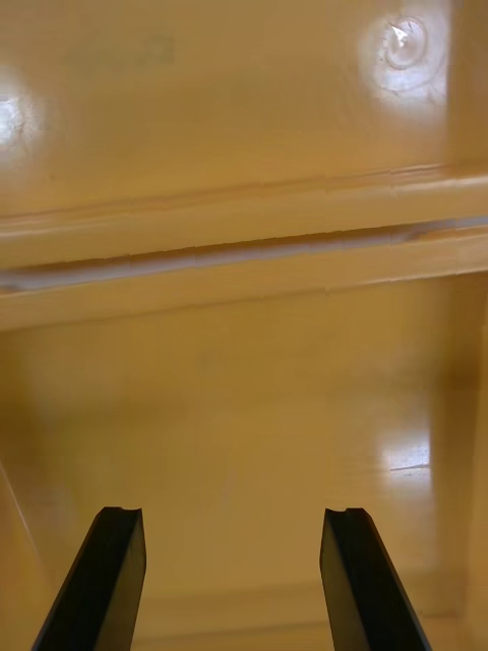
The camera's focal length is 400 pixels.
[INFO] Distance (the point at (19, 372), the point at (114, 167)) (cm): 13
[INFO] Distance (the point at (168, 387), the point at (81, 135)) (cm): 14
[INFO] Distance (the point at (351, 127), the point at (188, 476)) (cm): 22
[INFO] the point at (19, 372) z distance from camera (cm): 23
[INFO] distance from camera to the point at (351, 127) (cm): 20
